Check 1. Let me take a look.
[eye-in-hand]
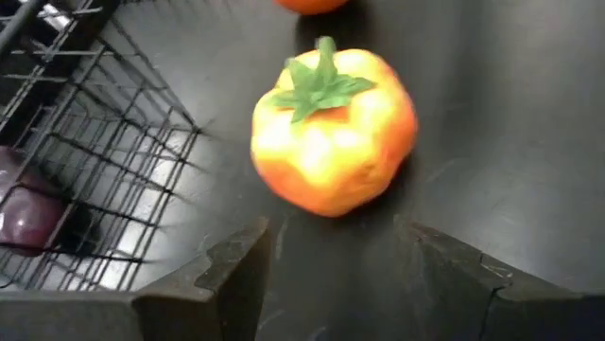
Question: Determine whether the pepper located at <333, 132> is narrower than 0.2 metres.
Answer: Yep.

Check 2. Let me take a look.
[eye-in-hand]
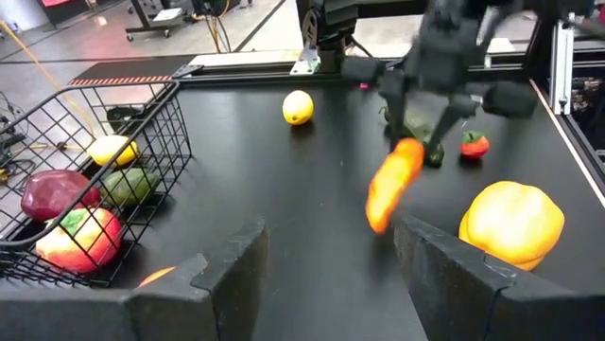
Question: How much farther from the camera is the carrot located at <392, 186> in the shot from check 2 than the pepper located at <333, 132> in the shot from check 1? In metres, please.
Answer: 0.162 metres.

